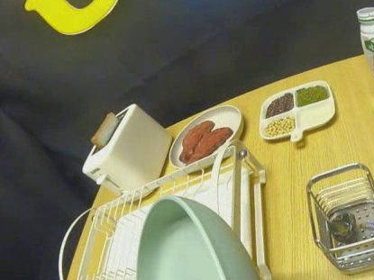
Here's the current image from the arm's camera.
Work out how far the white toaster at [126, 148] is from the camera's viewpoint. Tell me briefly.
The z-distance from the camera to the white toaster at [126, 148] is 677 millimetres.
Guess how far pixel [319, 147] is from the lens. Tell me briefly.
The estimated depth of pixel [319, 147] from the camera is 463 millimetres.
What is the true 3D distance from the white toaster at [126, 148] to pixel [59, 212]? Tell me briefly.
The real-world distance between the white toaster at [126, 148] and pixel [59, 212] is approximately 569 millimetres.
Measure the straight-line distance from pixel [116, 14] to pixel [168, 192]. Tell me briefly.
The Euclidean distance from pixel [116, 14] to pixel [168, 192] measures 594 millimetres.
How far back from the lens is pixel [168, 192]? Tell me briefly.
In this image, the depth of pixel [168, 192] is roughly 646 millimetres.
